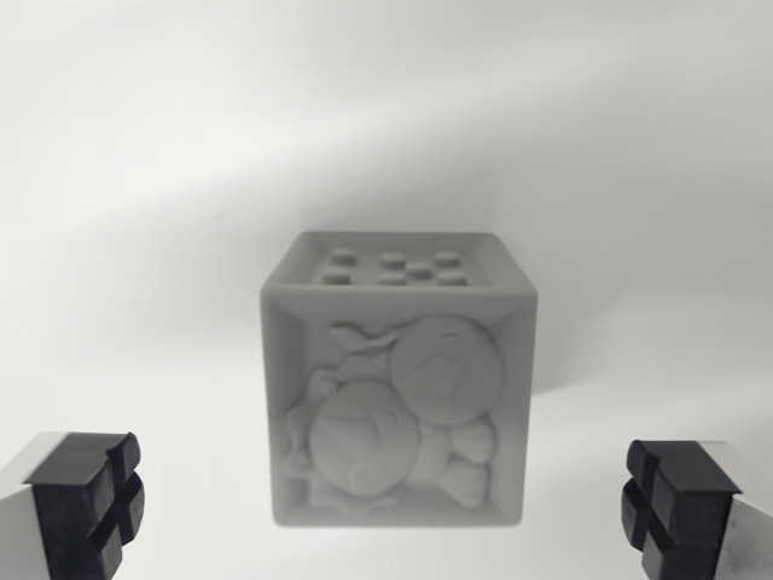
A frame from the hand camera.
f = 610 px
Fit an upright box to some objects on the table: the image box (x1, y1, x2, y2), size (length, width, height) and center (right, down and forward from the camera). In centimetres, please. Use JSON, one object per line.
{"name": "gray toy block", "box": [261, 232, 536, 526], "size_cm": [5.3, 5.3, 5.5], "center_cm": [0.3, 1.7, 15.1]}

